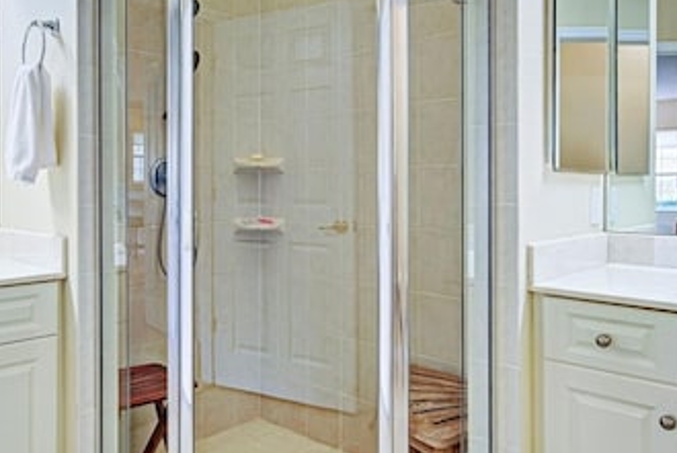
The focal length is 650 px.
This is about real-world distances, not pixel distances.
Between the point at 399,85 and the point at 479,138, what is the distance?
10.3 inches

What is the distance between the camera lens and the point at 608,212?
7.31 ft

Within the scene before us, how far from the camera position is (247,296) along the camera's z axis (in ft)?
7.32

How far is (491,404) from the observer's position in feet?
6.05

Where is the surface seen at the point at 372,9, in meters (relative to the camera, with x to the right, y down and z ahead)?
(0.09, -0.62, 1.81)

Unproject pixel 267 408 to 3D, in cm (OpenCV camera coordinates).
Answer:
(-26, 63, 233)

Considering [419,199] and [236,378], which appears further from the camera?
[236,378]

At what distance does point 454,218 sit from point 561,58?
56 cm

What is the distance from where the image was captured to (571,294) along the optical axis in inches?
68.8

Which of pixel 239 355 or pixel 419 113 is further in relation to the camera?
pixel 239 355

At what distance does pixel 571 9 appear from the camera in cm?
192

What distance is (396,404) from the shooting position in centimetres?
181

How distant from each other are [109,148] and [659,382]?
5.22ft

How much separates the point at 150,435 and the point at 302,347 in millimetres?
591

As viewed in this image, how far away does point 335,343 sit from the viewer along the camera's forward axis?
2.18 meters

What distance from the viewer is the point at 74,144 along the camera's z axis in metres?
1.87

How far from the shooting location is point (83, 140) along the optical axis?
74.0 inches

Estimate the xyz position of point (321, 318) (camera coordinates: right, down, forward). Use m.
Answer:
(-0.07, 0.31, 2.25)

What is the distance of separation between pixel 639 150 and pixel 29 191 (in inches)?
79.3

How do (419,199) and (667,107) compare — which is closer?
(419,199)

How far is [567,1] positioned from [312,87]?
81 centimetres
